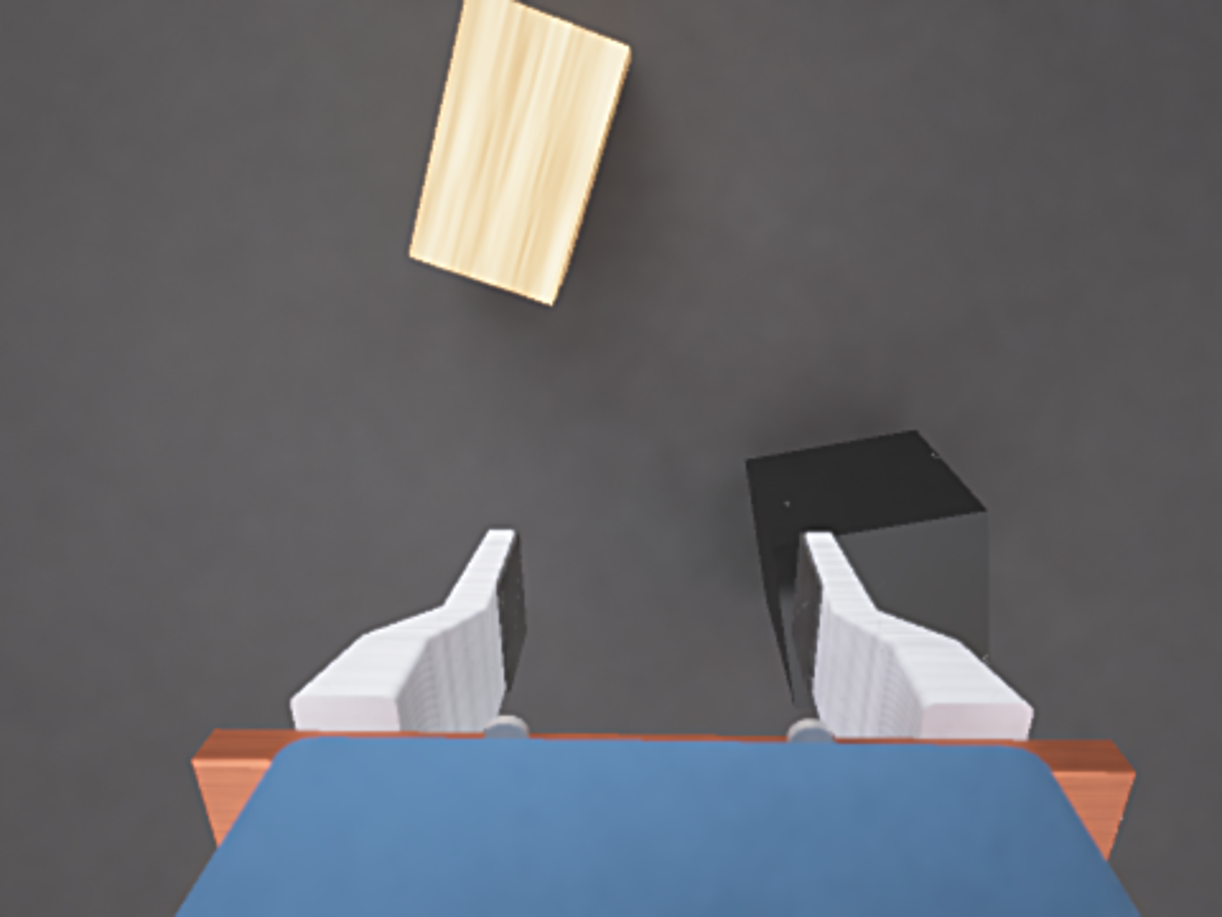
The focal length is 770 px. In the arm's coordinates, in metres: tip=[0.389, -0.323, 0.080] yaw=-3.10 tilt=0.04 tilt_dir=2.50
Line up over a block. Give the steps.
Block: at (882, 536)
Spot straight below the gripper: (654, 477)
Gap right in the image: about 0.041 m
Gap up in the image: about 0.006 m, after correcting for the viewing angle (in raw pixels, the point is below the landing spot)
Image right, in the arm's axes = (cos(yaw), sin(yaw)) = (cos(-3.10), sin(-3.10)) = (-0.999, -0.042)
Image up, in the arm's axes = (-sin(yaw), cos(yaw)) = (0.042, -0.999)
Move = gap right * image right + gap up * image up = 0.041 * (-0.999, -0.042) + 0.006 * (0.042, -0.999) = (-0.041, -0.008) m
Target = tip + move = (0.389, -0.323) + (-0.041, -0.008) = (0.348, -0.331) m
Distance to move = sqrt((-0.041)^2 + (-0.008)^2) = 0.042 m
Lined up to begin with (within 0.02 m)? 0.042 >= 0.02, so no
